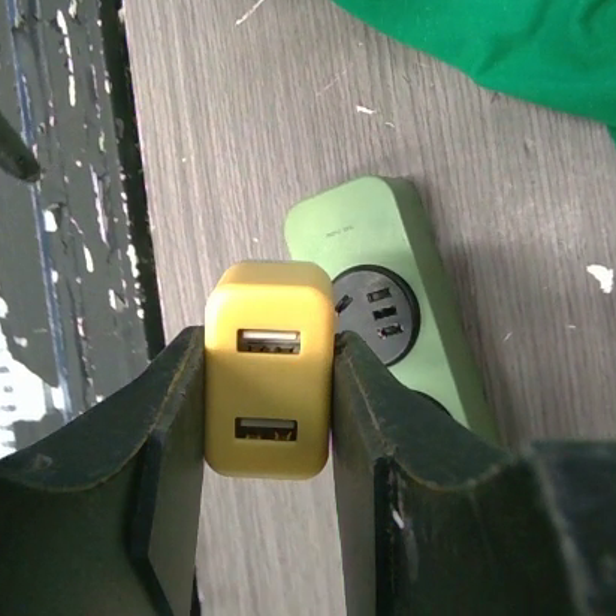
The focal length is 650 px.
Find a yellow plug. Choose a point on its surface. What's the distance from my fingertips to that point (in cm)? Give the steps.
Where the fingertips would meet: at (267, 343), depth ≈ 14.9 cm
Yellow plug: at (268, 308), depth ≈ 12.5 cm
Forward = object depth - fingertip depth = 12.5 - 14.9 = -2.4 cm
Right of the fingertips ≈ 0.1 cm
Down from the fingertips ≈ -1.0 cm
Distance = sqrt(forward^2 + right^2 + down^2) = sqrt((-2.4)^2 + 0.1^2 + (-1.0)^2) = 2.6 cm
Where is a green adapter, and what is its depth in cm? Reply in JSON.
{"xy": [356, 228], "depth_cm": 22.6}
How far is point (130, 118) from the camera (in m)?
0.32
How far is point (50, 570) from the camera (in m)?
0.05
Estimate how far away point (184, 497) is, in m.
0.10
